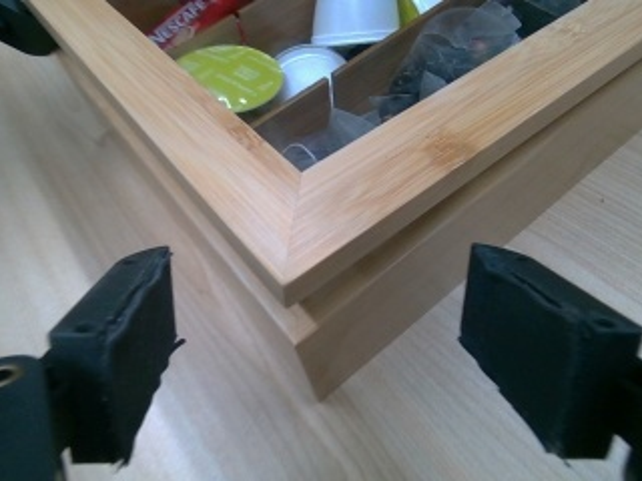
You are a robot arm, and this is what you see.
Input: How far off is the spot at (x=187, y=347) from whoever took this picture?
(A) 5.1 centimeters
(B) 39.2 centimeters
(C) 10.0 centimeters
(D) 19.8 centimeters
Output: (D) 19.8 centimeters
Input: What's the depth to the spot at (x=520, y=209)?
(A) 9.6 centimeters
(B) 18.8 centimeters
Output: (B) 18.8 centimeters
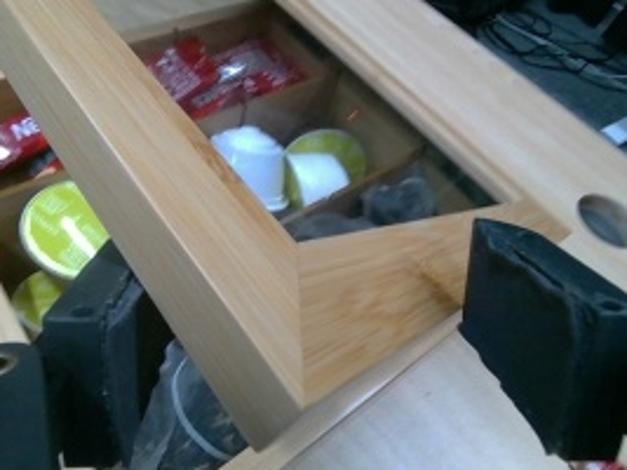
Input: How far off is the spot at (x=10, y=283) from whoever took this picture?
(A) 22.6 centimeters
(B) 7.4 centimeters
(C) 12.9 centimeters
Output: (A) 22.6 centimeters
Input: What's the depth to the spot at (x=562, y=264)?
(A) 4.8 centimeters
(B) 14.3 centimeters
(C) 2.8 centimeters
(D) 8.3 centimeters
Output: (D) 8.3 centimeters
